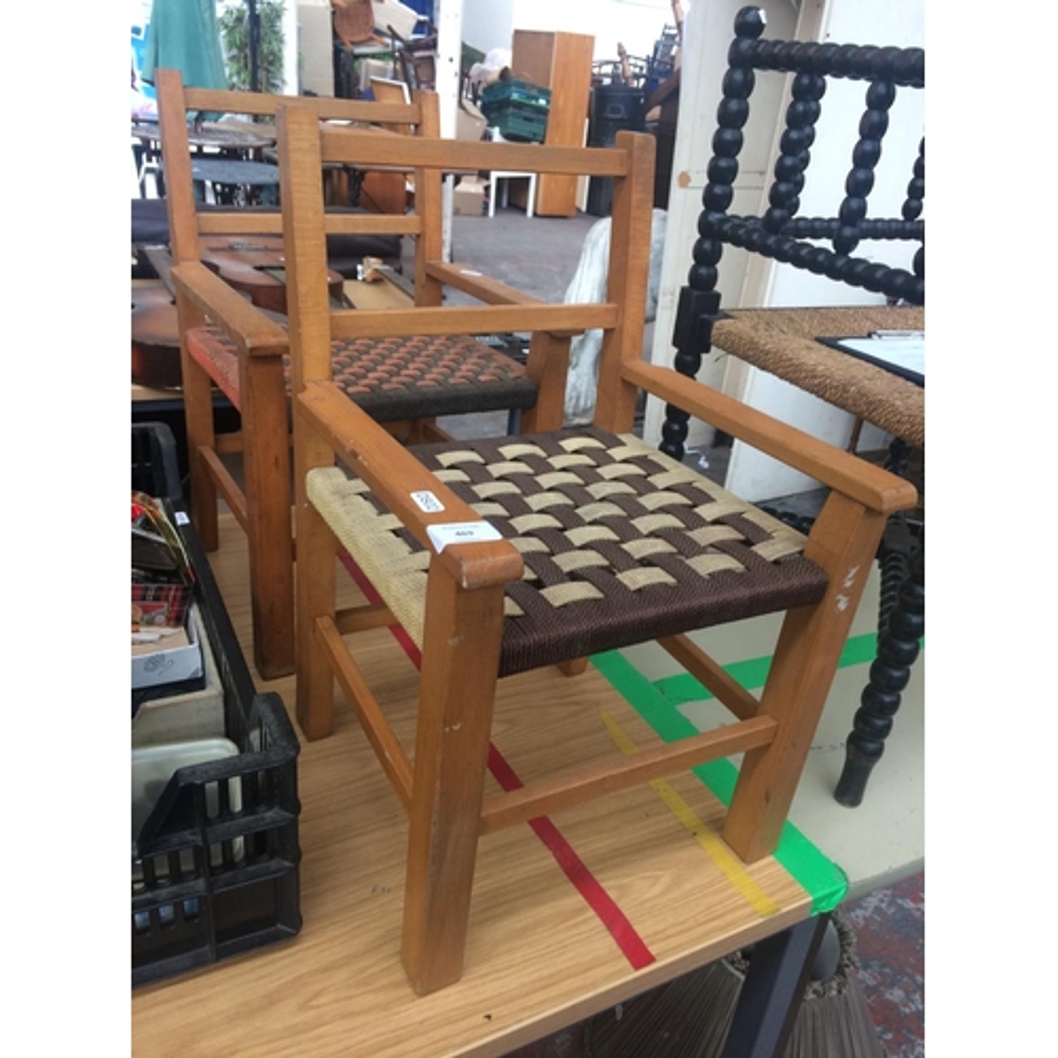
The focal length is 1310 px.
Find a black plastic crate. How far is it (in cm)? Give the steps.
Pixel: (216, 805)
Endpoints: (166, 428), (216, 961)
Apparent span = √((216 − 166)² + (961 − 428)²) = 535 px
Real span ≈ 36.5 cm
Distance = focal length × real span ÷ apparent span = 1310 × 36.5 ÷ 535 = 89.4 cm
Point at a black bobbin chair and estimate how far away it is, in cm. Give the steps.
Pixel: (800, 331)
Endpoints: (762, 13), (858, 800)
Apparent span = √((858 − 762)² + (800 − 13)²) = 793 px
Real span ≈ 71.7 cm
Distance = focal length × real span ÷ apparent span = 1310 × 71.7 ÷ 793 = 118.4 cm
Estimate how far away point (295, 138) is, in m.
0.953
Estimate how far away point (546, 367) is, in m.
1.274
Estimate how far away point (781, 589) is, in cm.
90.7
